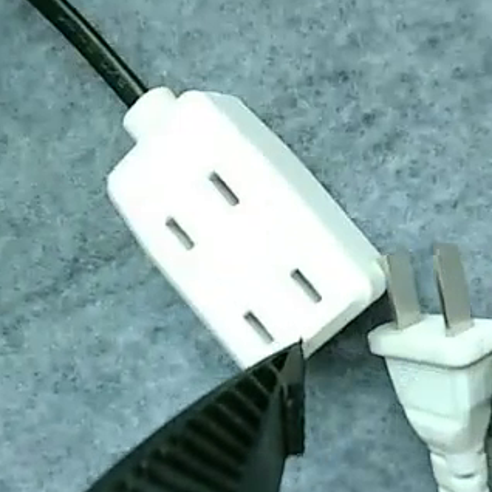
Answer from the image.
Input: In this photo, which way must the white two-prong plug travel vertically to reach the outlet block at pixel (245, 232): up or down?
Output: up
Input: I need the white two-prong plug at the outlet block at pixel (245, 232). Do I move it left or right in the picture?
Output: left
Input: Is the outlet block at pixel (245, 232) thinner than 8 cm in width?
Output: Yes
